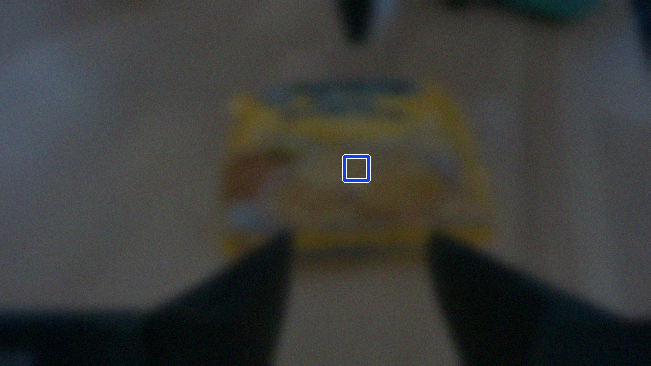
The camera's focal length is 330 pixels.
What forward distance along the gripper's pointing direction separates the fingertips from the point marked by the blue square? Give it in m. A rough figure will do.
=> about 0.06 m
